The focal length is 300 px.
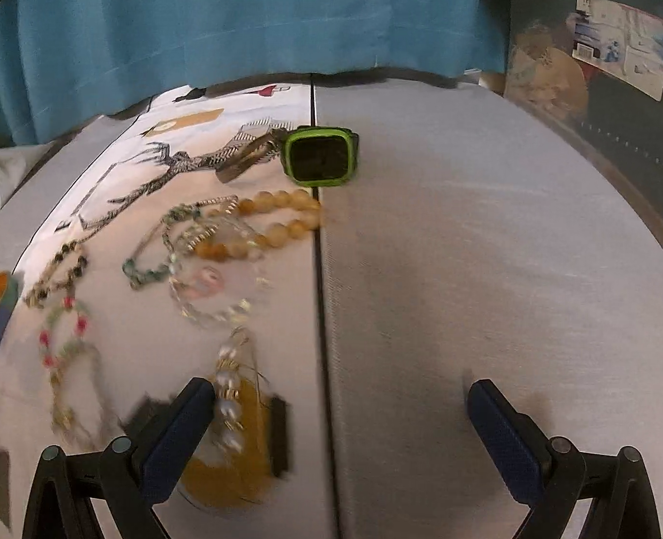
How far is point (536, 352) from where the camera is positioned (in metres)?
0.116

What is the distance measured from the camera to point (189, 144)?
0.927ft

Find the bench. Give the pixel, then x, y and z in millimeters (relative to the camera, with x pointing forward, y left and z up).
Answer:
(486, 279), at (146, -83, -4)

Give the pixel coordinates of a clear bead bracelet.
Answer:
(214, 289)

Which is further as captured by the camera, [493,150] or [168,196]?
[493,150]

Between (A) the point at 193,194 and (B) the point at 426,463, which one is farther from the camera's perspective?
(A) the point at 193,194

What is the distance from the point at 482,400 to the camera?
0.295 ft

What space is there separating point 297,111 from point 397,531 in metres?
0.386

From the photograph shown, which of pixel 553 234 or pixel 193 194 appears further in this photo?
pixel 193 194

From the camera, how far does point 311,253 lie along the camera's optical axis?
0.161 m

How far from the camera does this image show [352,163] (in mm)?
199

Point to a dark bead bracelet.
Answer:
(56,274)

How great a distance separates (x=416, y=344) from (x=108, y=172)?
36.6cm

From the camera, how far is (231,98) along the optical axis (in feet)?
1.329

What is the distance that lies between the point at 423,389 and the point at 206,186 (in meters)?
0.206

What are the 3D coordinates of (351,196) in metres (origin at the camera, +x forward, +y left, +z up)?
(0.197, -0.013, 0.049)

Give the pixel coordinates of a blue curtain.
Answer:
(243, 17)

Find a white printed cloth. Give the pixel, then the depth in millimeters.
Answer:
(110, 192), 233 millimeters

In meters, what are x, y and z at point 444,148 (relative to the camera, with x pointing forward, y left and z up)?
(0.251, -0.104, 0.115)

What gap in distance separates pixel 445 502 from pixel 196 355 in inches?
4.76

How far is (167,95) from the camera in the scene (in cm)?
45.7

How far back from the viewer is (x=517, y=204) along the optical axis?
0.634 feet

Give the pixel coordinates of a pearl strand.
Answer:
(229, 396)
